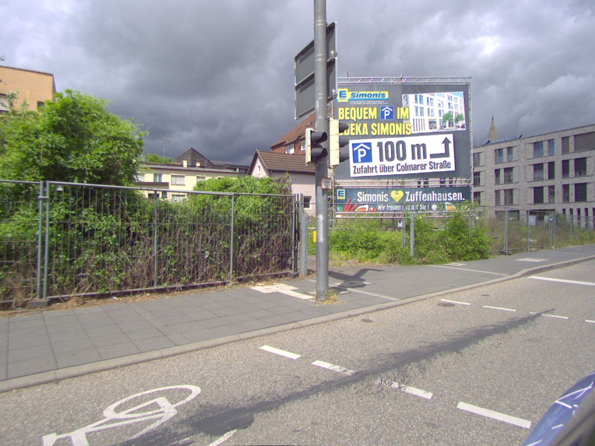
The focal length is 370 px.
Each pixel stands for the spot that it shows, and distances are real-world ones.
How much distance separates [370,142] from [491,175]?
186 ft

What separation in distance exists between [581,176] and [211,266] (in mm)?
62097

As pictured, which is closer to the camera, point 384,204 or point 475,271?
point 475,271

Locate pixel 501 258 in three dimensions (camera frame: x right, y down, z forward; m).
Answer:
(7.27, 1.23, 13.84)

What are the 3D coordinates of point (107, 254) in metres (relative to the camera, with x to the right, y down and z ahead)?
(-3.46, 0.56, 6.48)

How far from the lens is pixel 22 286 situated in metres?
5.51

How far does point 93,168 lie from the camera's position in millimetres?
6434

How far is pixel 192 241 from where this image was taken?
739 cm

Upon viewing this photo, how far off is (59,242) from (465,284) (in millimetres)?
8331

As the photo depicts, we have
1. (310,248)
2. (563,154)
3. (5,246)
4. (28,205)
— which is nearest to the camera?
(5,246)

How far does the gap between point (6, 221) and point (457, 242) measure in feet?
42.0

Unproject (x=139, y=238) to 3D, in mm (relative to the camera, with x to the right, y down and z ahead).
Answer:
(-3077, 287, 6994)

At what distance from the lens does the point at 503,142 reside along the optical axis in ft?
206

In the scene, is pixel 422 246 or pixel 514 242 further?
pixel 514 242

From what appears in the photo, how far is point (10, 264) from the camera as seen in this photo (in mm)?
5657

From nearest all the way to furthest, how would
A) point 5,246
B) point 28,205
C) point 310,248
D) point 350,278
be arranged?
point 5,246 → point 28,205 → point 350,278 → point 310,248

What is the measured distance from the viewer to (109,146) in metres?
6.42

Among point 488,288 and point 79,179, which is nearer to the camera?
point 79,179

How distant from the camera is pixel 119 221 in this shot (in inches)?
256

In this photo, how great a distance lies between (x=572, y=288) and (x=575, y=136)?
57671mm

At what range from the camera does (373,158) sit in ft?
53.6

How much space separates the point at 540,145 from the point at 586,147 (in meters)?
6.99

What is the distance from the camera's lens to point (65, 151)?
6.48 meters
